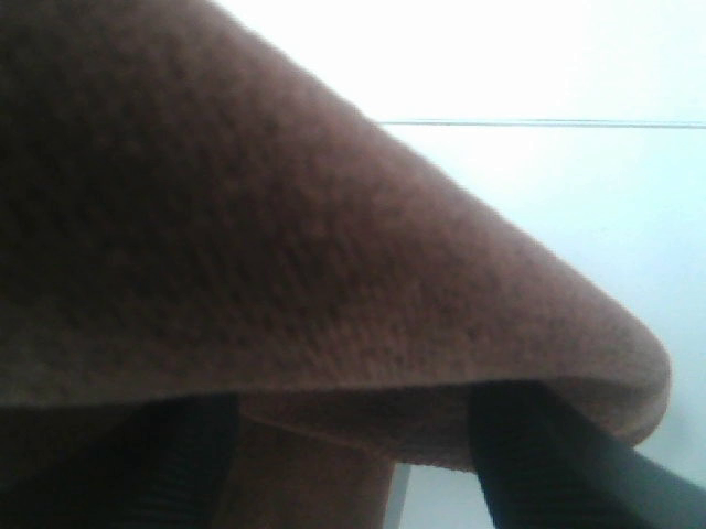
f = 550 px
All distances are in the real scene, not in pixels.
The Euclidean distance from pixel (207, 347) to pixel (688, 152) measures 19.8 cm.
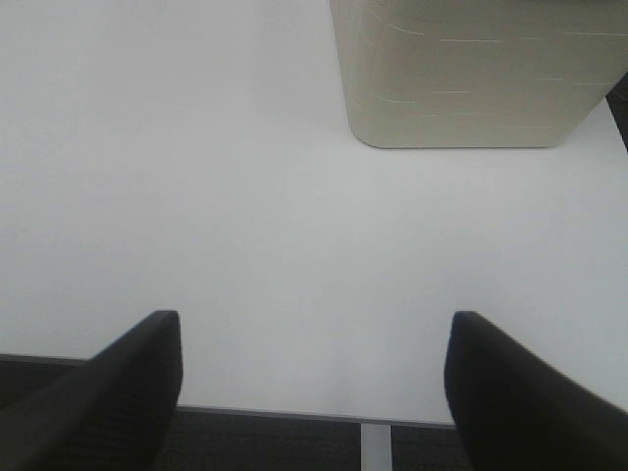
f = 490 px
The Euclidean distance from pixel (480, 218) to pixel (497, 241) measures 2.5 cm.
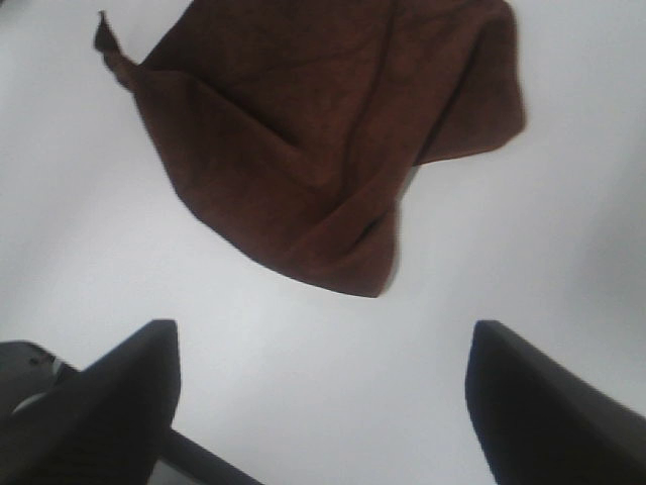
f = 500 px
The Euclidean distance from pixel (2, 119) to pixel (437, 403) measures 42.3 cm.
